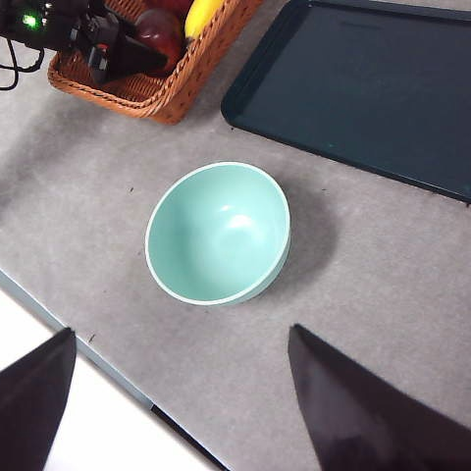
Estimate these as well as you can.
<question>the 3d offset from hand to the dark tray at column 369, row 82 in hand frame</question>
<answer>Right 16.6 cm, up 5.5 cm, forward 30.9 cm</answer>
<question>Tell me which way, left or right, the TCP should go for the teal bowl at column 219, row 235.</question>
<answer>Right</answer>
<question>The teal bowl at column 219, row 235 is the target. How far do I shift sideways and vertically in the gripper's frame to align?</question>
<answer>Right 3.4 cm, down 7.0 cm</answer>
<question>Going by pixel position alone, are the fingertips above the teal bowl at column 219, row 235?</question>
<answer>No</answer>
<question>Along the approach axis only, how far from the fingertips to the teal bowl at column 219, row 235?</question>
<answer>26.0 cm</answer>
